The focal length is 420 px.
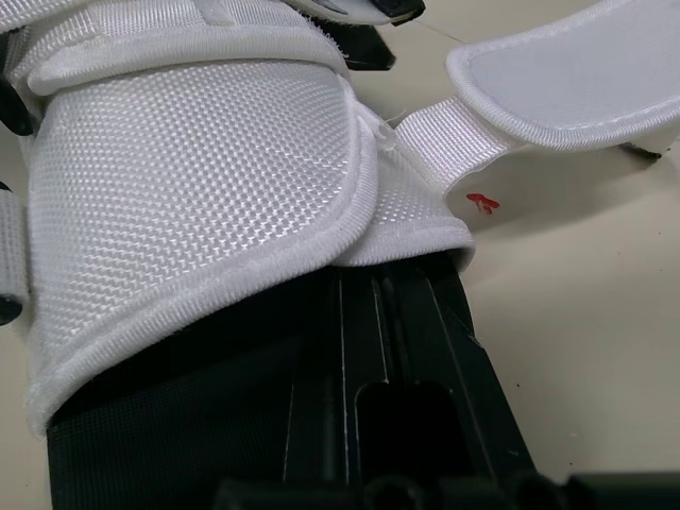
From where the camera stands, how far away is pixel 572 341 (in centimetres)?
10.8

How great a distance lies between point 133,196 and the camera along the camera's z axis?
2.82 inches

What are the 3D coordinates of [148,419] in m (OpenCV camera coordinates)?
(-0.035, 0.030, 0.076)

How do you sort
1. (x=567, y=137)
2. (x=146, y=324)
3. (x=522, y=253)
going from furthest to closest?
(x=522, y=253)
(x=567, y=137)
(x=146, y=324)

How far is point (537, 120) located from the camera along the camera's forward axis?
93 mm

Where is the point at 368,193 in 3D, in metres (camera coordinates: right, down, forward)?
(0.005, -0.011, 0.074)

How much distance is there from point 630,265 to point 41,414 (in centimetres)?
15.3

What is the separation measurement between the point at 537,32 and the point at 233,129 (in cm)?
8.8

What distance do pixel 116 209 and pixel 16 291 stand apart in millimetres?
26

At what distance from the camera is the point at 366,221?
0.070m

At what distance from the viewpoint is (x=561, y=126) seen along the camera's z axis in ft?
0.303

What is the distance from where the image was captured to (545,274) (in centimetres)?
12.6

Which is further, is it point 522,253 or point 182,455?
point 522,253

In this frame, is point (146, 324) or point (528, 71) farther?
point (528, 71)

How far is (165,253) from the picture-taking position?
0.066m

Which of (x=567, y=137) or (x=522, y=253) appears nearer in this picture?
(x=567, y=137)

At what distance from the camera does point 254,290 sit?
0.063 m

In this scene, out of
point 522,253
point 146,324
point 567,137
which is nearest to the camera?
point 146,324

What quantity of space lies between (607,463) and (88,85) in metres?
0.131

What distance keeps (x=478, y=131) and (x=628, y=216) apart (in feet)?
0.276

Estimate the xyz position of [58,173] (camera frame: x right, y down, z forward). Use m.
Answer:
(-0.054, -0.016, 0.080)

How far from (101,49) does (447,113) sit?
2.95 inches

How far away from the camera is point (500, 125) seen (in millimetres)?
93
